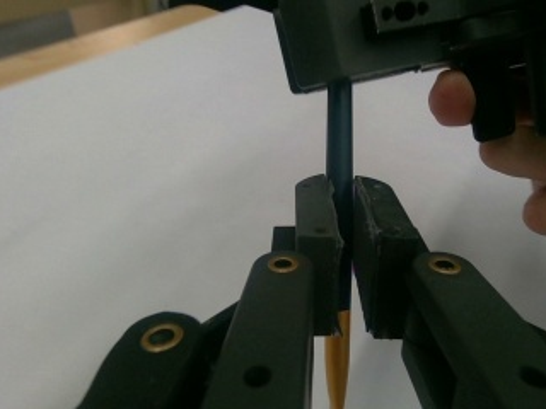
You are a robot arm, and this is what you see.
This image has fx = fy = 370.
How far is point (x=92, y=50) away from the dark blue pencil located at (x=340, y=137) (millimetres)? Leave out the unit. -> 437
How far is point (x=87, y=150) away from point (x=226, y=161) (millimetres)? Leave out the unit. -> 98
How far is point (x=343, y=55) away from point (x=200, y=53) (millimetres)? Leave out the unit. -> 353
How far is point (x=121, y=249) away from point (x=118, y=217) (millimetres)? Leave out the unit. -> 26
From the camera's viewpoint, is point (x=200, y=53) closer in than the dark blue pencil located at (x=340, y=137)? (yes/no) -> No.
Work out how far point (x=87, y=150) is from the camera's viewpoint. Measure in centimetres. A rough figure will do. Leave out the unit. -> 28
